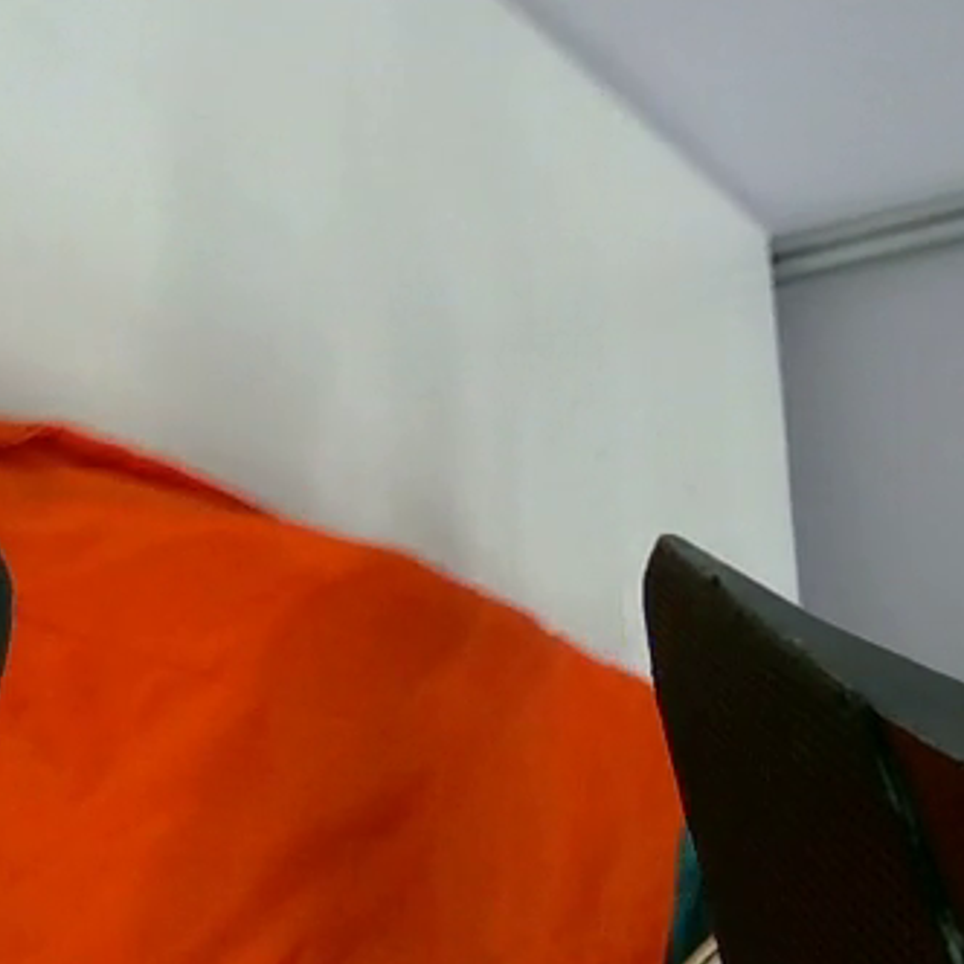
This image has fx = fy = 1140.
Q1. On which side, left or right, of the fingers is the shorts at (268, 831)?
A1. left

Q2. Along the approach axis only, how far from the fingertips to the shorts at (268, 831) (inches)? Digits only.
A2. 1.7

